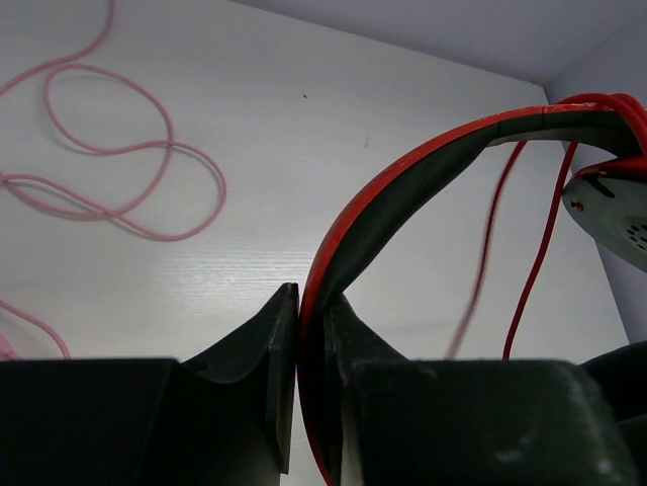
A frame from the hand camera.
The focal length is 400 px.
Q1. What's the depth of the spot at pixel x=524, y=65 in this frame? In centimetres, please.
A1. roughly 72.7 cm

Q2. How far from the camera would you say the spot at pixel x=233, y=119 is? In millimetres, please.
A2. roughly 451 mm

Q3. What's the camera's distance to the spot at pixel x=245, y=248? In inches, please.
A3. roughly 16.2 in

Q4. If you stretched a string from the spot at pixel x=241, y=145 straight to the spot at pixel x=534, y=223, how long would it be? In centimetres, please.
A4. roughly 47.6 cm

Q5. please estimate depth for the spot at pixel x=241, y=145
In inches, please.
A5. roughly 17.5 in

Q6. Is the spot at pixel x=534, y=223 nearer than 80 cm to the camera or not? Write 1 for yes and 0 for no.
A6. 1

